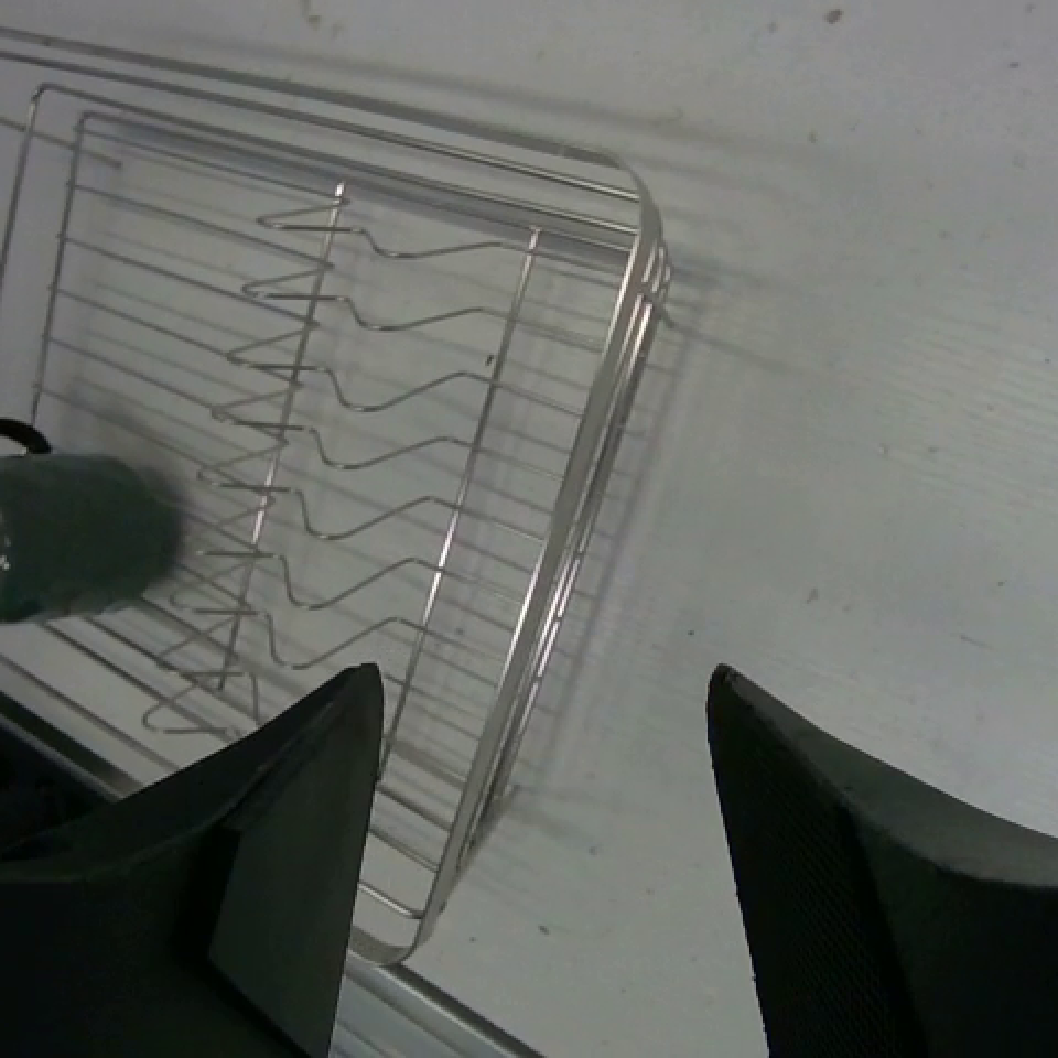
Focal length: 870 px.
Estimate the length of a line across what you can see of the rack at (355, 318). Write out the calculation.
Real size ≈ 41.1 cm
Edge pixels: (146, 778), (306, 86)
Size in pixels = √((306 − 146)² + (778 − 86)²) = 710 px
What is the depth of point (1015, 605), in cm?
32.8
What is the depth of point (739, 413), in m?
0.366
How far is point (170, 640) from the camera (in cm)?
51.5
